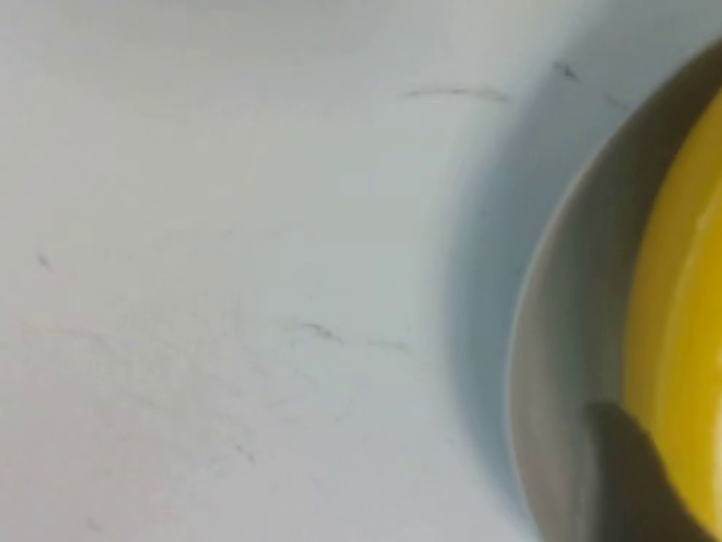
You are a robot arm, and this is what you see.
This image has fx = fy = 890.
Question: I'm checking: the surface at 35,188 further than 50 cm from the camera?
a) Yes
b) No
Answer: b

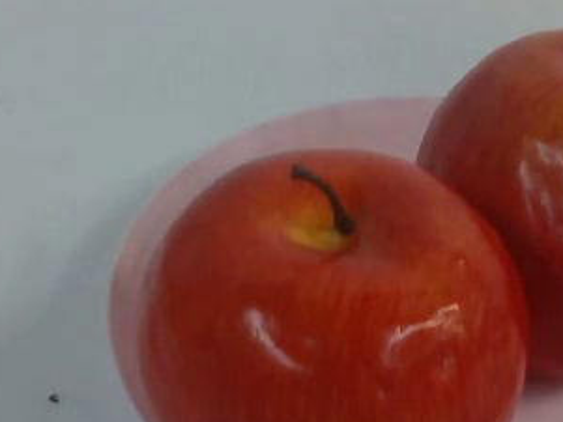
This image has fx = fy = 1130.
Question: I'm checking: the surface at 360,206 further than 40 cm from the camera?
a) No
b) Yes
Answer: a

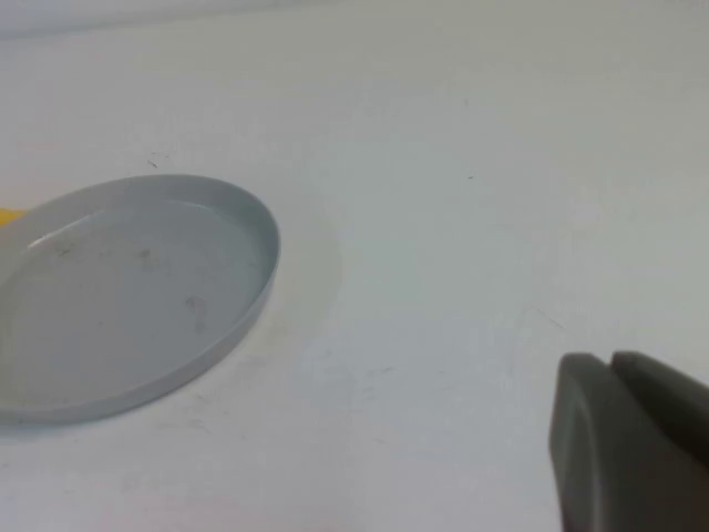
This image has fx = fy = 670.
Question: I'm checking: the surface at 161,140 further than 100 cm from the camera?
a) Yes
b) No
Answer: b

